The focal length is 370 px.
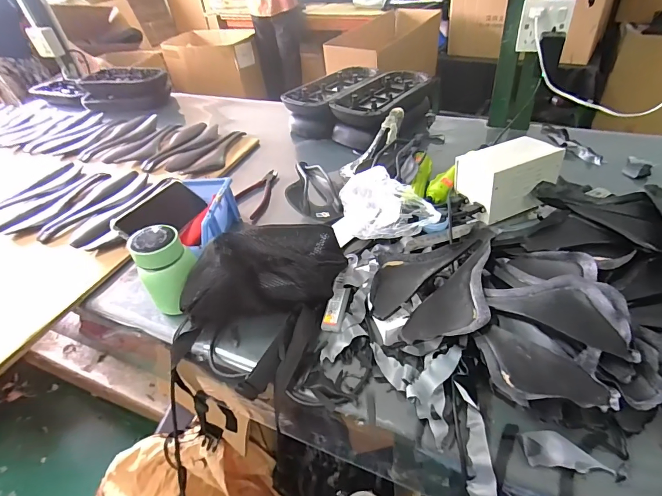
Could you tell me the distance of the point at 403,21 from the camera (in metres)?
2.44

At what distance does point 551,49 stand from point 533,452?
0.71m

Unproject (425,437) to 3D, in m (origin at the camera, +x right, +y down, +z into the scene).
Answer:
(0.103, 0.205, 0.397)

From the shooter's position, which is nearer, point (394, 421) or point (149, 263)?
point (394, 421)

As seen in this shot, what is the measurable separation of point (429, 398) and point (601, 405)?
16.6 centimetres

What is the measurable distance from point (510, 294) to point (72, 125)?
1366 millimetres

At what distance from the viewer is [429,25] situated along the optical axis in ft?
7.78

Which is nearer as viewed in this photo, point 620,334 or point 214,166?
point 620,334

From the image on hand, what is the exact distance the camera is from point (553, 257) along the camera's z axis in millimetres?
496

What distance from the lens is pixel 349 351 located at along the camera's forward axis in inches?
18.82

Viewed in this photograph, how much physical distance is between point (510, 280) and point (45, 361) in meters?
1.68

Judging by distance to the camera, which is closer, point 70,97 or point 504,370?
point 504,370

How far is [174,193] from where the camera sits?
69.8 cm

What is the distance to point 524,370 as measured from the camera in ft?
1.24

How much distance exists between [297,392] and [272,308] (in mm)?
123

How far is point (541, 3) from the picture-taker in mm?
687

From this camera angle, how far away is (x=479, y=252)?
1.732ft

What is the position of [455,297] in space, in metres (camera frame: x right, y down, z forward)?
(0.164, 0.065, 0.476)

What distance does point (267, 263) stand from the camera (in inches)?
20.25

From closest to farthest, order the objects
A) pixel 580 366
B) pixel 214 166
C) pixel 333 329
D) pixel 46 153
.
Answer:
pixel 580 366
pixel 333 329
pixel 214 166
pixel 46 153

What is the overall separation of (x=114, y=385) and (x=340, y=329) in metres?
1.18

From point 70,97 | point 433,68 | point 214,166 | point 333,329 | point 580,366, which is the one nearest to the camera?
point 580,366

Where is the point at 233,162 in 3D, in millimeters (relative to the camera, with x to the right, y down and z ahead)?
(-230, -204, 910)
